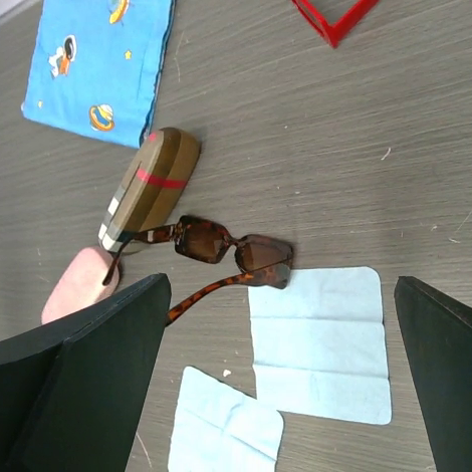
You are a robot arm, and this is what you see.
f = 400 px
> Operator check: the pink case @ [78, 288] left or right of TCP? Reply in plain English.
Left!
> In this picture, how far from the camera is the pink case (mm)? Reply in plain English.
That's 480 millimetres.
